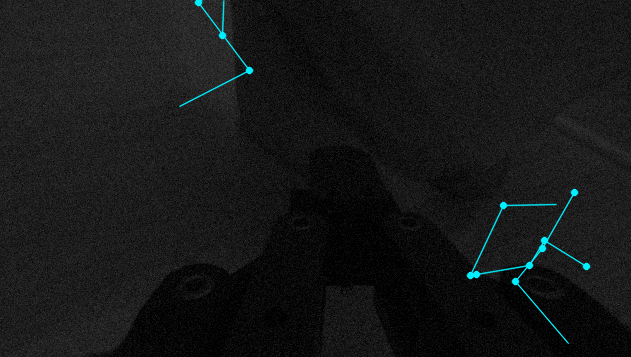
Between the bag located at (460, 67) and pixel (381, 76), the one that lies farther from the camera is pixel (381, 76).
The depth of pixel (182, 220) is 196 millimeters.
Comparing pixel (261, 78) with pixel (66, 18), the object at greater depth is pixel (66, 18).
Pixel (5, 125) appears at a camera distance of 222 millimeters.
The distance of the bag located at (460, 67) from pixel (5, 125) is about 287 millimeters.
